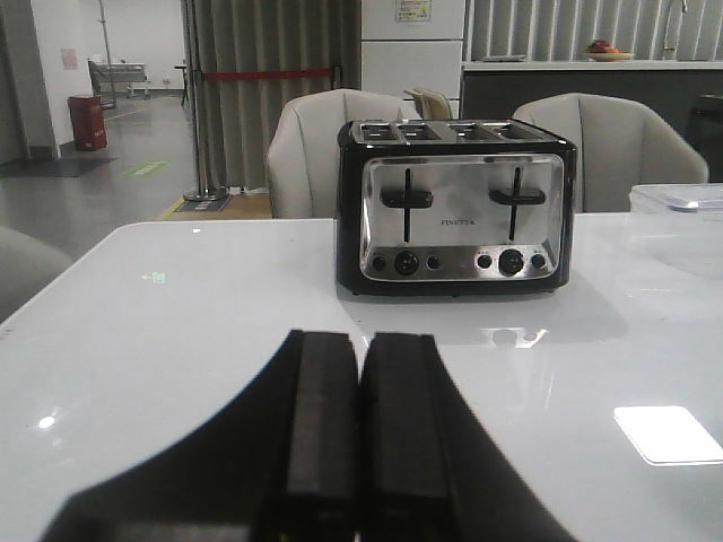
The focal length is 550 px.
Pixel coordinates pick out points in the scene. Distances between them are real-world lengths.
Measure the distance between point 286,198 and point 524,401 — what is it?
3.429ft

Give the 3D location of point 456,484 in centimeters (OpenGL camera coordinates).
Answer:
(1.2, -3.0, -7.1)

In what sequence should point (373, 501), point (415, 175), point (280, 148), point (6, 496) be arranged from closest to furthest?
1. point (373, 501)
2. point (6, 496)
3. point (415, 175)
4. point (280, 148)

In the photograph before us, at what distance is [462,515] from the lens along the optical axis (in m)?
0.065

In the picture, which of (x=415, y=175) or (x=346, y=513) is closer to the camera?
(x=346, y=513)

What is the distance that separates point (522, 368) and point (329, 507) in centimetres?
44.4

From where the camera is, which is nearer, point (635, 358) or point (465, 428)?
point (465, 428)

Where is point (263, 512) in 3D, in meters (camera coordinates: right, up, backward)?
(-0.011, -0.030, -0.062)

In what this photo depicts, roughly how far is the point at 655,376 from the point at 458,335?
0.561ft

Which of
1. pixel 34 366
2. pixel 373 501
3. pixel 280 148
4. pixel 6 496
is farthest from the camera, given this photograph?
pixel 280 148

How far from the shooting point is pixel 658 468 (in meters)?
0.371

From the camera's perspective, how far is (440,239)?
60.2 centimetres

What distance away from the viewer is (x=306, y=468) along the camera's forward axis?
7.6 centimetres

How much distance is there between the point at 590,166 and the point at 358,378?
151.4 centimetres

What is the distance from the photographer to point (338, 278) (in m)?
0.625

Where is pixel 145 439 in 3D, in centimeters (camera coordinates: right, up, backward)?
(-15.5, -13.9, -39.9)

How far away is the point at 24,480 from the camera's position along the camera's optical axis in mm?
361

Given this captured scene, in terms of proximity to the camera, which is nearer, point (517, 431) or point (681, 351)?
point (517, 431)

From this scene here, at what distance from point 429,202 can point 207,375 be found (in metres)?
0.274

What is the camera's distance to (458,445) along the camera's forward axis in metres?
0.079

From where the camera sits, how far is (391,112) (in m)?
1.615

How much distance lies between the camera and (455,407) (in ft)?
0.292

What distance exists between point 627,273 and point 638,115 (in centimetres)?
91.7
